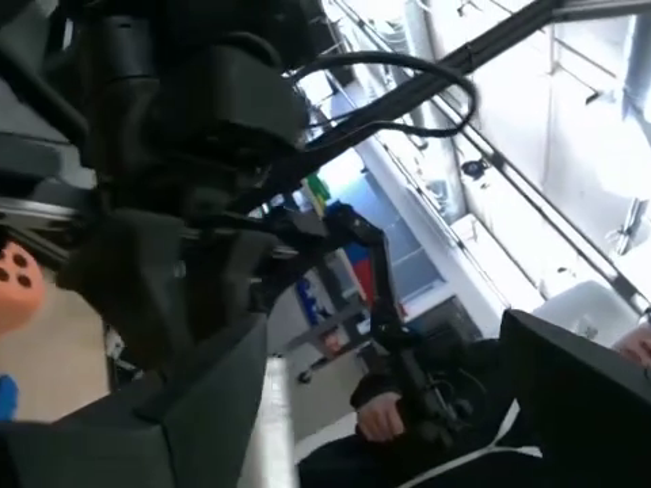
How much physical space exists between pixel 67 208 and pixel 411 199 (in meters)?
5.731

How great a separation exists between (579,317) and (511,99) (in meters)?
2.106

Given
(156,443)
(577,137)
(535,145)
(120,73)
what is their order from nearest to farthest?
1. (156,443)
2. (120,73)
3. (577,137)
4. (535,145)

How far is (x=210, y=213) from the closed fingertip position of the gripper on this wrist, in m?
0.137

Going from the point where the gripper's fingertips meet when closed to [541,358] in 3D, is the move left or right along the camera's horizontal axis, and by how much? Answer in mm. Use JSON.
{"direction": "right", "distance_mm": 29}

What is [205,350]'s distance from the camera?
0.275ft

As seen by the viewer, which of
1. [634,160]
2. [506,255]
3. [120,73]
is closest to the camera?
[120,73]

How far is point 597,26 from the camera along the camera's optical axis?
273.1 centimetres

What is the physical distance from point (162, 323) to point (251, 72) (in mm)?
114

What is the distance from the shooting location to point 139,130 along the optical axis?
7.92 inches

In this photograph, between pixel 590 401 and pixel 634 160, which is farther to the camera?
pixel 634 160

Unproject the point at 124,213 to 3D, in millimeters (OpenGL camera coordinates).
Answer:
(-79, 12, -175)

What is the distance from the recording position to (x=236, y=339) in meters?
0.089

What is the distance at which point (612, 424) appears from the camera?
0.214ft

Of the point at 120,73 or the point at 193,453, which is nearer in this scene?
the point at 193,453

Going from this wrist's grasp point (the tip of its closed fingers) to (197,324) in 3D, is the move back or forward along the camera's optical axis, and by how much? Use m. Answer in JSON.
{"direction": "forward", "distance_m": 0.100}

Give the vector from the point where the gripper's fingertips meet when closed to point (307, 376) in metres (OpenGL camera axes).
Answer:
(-0.184, -1.232, -4.044)

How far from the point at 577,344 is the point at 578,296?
335.9cm

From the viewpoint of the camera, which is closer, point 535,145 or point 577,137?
point 577,137

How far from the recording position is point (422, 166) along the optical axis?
5.591 m

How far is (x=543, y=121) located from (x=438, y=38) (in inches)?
59.46

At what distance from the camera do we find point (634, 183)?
97.61 inches

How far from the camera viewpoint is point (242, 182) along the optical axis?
0.743 ft

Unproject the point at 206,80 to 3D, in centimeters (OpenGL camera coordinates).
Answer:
(-5.0, 6.9, -18.6)

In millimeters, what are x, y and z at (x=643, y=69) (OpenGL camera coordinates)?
(1498, 821, -2002)

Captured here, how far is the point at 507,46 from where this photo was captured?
0.640 m

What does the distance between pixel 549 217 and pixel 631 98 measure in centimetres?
99.6
